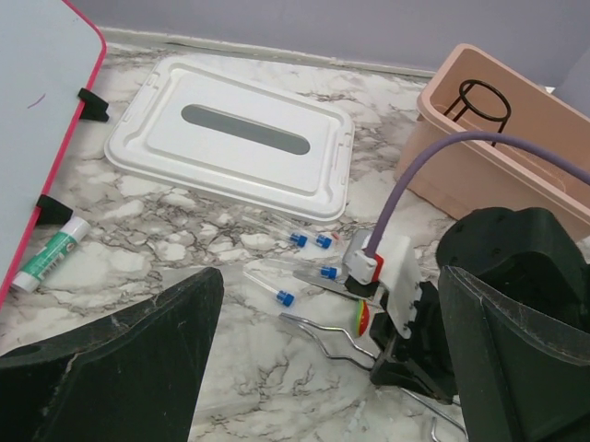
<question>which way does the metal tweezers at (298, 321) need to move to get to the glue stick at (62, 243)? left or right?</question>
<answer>left</answer>
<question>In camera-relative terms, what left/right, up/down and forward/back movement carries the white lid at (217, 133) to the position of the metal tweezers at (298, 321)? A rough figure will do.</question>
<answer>116 millimetres right / 221 millimetres down / 83 millimetres back</answer>
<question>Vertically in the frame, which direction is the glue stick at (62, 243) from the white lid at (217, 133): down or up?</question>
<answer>down</answer>
